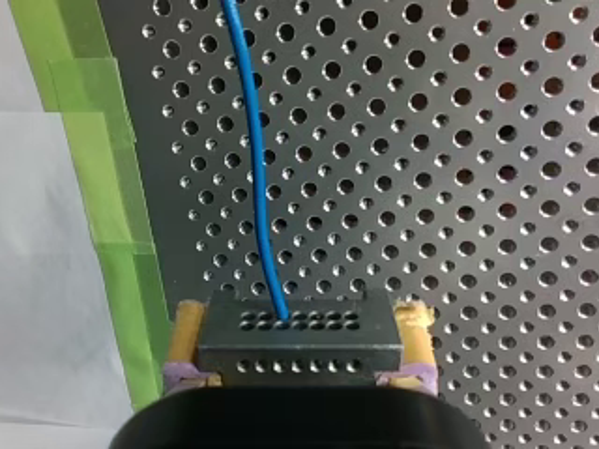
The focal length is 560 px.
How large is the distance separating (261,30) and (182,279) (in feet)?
0.506

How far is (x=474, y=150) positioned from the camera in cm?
28.1

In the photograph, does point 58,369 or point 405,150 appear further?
point 58,369

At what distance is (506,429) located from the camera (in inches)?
13.59

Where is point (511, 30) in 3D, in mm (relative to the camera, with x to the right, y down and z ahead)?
(95, -87, 257)

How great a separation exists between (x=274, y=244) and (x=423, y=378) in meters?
0.212

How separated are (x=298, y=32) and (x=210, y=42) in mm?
47

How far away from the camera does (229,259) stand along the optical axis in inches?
13.07

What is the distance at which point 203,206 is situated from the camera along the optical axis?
32.2 cm

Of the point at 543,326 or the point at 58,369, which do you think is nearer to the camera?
the point at 543,326

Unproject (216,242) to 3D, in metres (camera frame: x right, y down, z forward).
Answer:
(-0.049, 0.010, 0.329)

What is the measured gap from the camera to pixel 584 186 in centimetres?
27.8

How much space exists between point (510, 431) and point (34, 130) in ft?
1.097

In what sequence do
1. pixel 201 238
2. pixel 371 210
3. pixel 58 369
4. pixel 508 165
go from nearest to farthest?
1. pixel 508 165
2. pixel 371 210
3. pixel 201 238
4. pixel 58 369

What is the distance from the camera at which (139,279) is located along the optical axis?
0.351m

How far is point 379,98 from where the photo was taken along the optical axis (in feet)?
0.916

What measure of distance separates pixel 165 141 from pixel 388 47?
0.420 feet

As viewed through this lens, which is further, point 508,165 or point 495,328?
point 495,328

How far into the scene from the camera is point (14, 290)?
0.385 metres

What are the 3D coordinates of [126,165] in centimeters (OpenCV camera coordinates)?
(-9.8, -3.3, 32.1)

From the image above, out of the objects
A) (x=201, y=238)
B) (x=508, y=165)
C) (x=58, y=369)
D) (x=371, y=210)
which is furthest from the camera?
(x=58, y=369)

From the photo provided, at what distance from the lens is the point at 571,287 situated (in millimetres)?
299

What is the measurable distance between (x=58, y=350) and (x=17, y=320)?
36 mm
